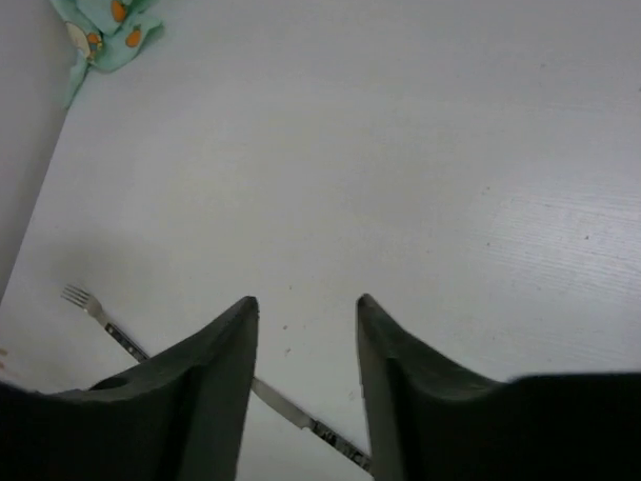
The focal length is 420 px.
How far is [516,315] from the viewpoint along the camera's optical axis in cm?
39.4

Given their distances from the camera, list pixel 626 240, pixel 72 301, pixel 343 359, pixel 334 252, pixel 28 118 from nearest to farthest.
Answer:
pixel 626 240
pixel 343 359
pixel 334 252
pixel 72 301
pixel 28 118

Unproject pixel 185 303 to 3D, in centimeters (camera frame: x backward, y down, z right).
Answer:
(-54.5, 8.3, -17.7)

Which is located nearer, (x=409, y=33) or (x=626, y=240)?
(x=626, y=240)

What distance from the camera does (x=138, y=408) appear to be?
52mm

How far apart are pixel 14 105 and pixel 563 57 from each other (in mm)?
800

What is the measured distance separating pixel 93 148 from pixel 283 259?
41.8cm

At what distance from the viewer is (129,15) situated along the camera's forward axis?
702mm

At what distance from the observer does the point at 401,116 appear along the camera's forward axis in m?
0.485

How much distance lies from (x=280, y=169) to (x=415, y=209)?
0.181m

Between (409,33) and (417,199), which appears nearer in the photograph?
(417,199)

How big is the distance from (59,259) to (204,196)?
289 mm

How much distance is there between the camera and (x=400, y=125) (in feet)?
1.583

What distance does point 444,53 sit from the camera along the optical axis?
0.482 meters

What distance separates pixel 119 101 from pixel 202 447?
737 millimetres

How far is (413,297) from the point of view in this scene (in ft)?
1.425

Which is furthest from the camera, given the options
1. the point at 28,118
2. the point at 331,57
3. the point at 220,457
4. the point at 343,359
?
the point at 28,118

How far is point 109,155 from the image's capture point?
667 mm

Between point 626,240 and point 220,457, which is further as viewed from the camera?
point 626,240

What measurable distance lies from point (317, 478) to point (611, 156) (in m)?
0.435

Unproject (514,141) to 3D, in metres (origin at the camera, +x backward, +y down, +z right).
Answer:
(-0.430, -0.102, 0.201)

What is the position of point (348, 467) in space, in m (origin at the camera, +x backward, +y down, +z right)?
(-0.421, 0.234, 0.029)

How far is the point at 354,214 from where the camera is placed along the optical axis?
48.0 cm
